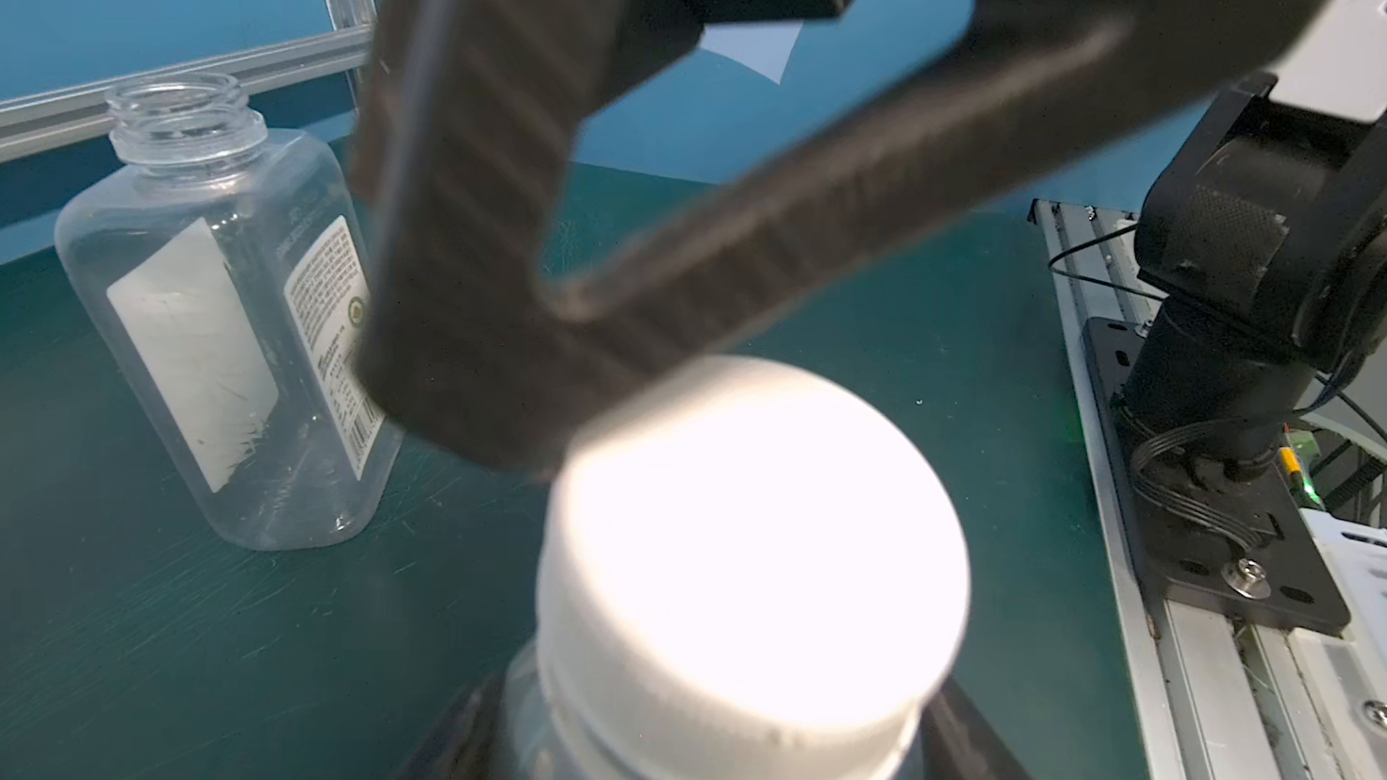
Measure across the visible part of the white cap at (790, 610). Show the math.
Physical size: about 4.2 cm
Opposite edges: (540, 569), (961, 638)
Size in pixels = sqrt((961 - 540)^2 + (638 - 569)^2) = 427 px
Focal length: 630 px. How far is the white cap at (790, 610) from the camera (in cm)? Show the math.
Depth = focal length * physical size / size in pixels = 630 * 4.2 / 427 = 6.2 cm
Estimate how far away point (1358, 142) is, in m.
0.22
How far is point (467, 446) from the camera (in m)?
0.06
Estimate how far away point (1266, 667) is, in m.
0.22
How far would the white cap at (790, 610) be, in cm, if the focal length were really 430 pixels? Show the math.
Depth = focal length * physical size / size in pixels = 430 * 4.2 / 427 = 4.2 cm
